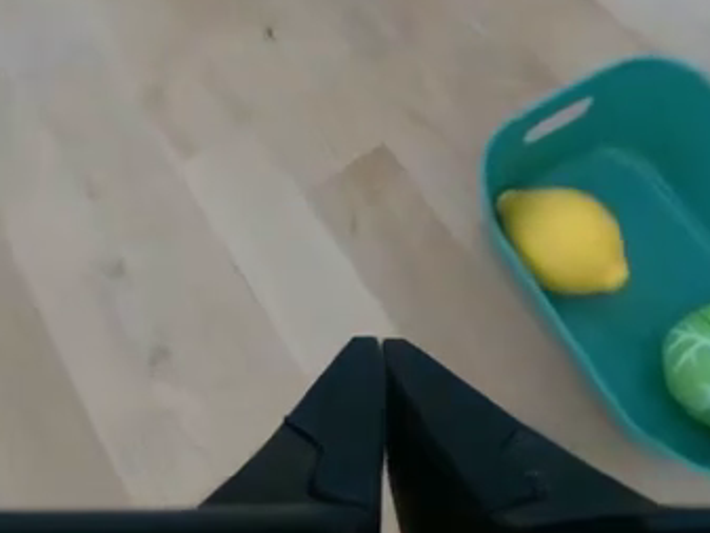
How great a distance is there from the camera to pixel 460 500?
6.7 centimetres

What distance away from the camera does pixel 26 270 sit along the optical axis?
0.326 metres

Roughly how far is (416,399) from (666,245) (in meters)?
0.262

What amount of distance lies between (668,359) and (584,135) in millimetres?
103

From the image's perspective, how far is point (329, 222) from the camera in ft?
1.068

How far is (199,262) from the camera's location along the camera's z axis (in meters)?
0.323

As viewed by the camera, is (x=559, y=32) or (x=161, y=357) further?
(x=559, y=32)

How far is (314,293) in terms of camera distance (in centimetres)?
31.5

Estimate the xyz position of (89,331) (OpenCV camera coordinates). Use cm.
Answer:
(-12.5, 3.1, 31.5)

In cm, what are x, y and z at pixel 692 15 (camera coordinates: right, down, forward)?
(17.0, -12.7, 34.9)

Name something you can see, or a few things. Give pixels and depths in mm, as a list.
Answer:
- tupperware (694, 270): 305 mm
- lemon (563, 239): 271 mm

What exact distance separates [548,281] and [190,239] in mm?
166

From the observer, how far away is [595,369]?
296 millimetres

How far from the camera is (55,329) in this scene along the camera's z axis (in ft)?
1.038

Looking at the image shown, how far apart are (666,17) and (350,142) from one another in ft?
0.567

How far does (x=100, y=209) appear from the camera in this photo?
33.4cm

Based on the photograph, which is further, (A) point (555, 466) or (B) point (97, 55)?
(B) point (97, 55)

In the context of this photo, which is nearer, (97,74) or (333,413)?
(333,413)
